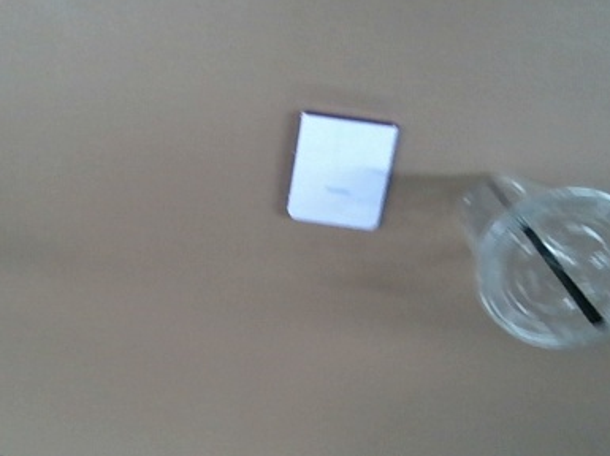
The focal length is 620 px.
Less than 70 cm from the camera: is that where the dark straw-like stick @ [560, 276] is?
Yes.
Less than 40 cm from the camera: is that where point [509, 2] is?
No.
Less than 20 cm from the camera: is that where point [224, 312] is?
No.
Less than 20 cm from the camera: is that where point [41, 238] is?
No.
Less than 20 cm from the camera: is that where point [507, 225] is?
No.
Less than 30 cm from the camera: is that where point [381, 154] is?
No.
